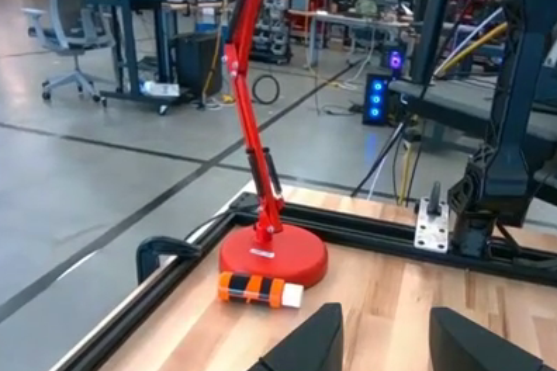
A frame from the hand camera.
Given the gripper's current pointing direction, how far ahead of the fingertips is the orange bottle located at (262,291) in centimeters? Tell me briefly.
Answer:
About 38.9 centimeters along the axis.
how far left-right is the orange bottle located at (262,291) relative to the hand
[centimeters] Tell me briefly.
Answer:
11.0 centimeters to the left or so.
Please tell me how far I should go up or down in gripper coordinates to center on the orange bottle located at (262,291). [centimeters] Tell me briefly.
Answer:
Go 18.0 centimeters down.
